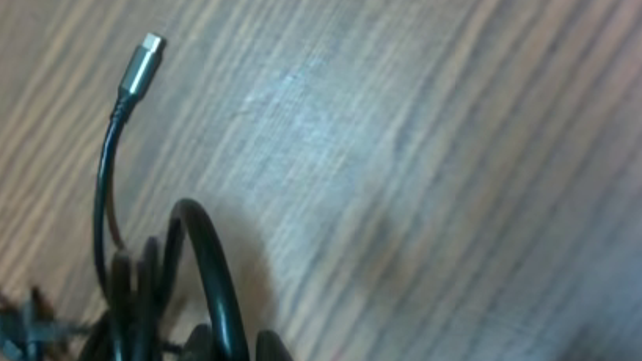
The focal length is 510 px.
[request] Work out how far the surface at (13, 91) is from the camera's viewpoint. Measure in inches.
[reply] Approximately 9.2 inches.
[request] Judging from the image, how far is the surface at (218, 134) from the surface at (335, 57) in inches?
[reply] Approximately 2.4 inches.
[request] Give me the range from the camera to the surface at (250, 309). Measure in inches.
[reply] Approximately 8.8 inches.
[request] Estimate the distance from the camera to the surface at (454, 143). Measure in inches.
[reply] Approximately 8.2 inches.
